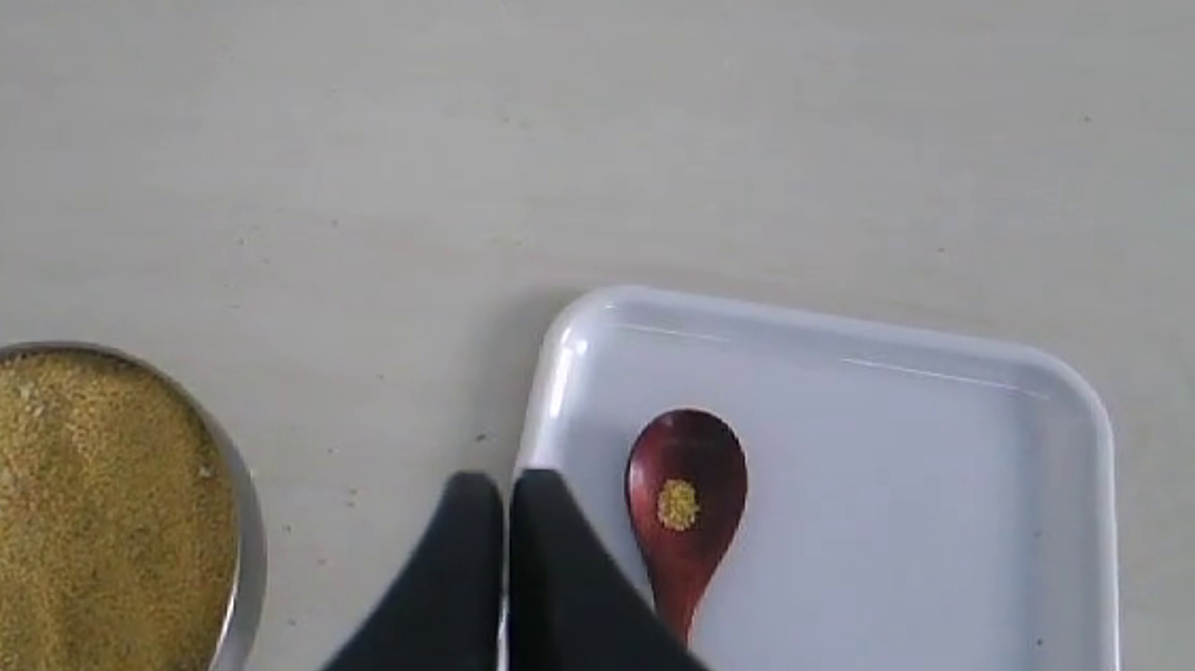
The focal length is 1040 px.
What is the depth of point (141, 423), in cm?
33.8
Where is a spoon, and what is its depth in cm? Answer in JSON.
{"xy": [688, 466], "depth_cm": 36.9}
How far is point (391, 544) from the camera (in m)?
0.378
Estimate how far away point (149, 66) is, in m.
0.488
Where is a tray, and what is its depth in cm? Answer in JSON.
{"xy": [909, 604], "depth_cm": 35.1}
